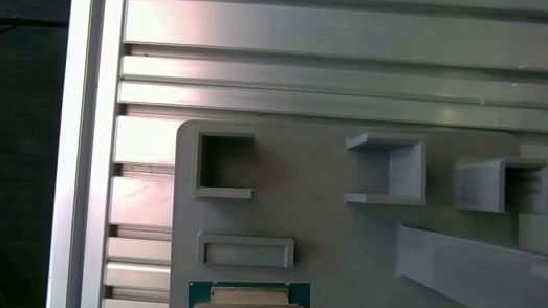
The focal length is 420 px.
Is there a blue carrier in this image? No
